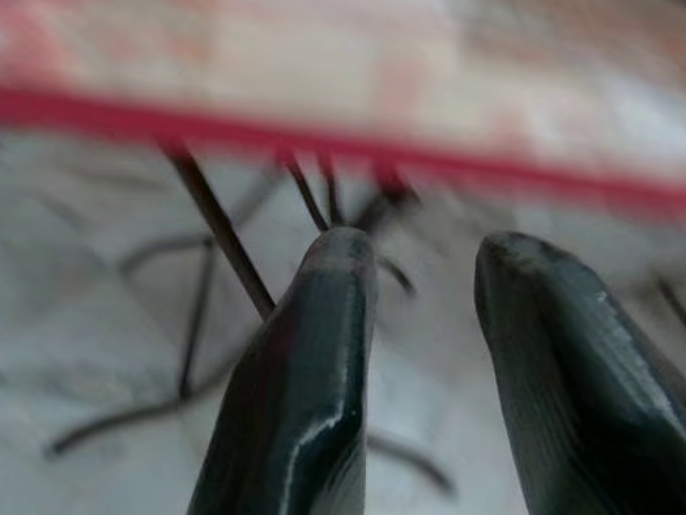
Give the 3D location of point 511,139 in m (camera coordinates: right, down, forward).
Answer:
(0.068, -0.048, 0.209)

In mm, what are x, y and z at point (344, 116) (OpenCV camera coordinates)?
(1, -53, 196)

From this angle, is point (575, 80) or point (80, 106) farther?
point (575, 80)

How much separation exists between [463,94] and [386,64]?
38mm

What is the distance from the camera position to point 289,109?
0.192m

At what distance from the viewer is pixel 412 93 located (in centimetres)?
22.3

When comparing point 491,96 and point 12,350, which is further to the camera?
point 12,350

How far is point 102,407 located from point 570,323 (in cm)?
93.5

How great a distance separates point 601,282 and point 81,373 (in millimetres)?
975

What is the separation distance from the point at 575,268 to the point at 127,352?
978 mm

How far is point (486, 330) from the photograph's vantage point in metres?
0.096

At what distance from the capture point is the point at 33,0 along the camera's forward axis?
0.723 ft

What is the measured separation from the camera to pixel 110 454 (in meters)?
0.815

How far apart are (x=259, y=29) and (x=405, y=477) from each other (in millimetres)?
802

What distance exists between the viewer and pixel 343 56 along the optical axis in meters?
0.238

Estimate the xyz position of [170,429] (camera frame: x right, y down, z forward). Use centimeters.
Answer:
(-28.5, 28.4, 85.2)

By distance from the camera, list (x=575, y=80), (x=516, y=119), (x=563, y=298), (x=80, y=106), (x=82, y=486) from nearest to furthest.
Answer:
1. (x=563, y=298)
2. (x=80, y=106)
3. (x=516, y=119)
4. (x=575, y=80)
5. (x=82, y=486)

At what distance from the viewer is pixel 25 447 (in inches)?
31.77

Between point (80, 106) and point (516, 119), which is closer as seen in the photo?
point (80, 106)

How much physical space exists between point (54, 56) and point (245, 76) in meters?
0.068

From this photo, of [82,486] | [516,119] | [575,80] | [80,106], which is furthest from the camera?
[82,486]

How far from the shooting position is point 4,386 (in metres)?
0.858

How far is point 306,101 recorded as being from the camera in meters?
0.199
